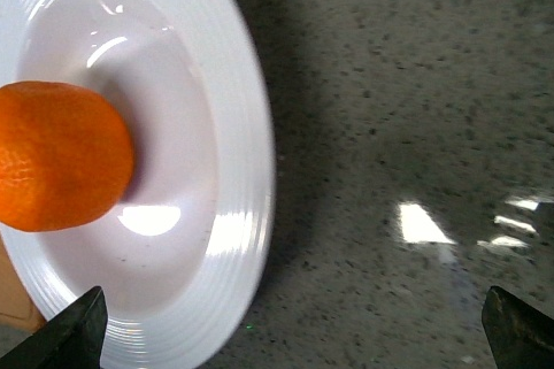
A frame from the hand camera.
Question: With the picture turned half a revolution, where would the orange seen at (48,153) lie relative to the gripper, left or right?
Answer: right

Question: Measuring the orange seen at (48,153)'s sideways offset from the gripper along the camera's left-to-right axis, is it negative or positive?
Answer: negative

